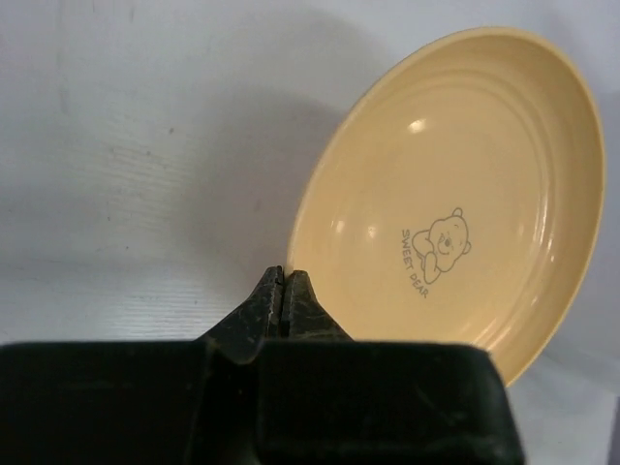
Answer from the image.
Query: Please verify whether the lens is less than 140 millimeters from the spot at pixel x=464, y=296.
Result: No.
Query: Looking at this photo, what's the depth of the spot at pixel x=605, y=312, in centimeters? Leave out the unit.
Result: 48.4
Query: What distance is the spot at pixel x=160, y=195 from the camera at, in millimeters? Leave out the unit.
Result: 224
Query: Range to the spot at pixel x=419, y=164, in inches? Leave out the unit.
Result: 7.0
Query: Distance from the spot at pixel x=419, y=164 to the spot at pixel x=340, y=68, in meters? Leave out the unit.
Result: 0.143
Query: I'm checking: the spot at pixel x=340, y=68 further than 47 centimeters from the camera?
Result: No.
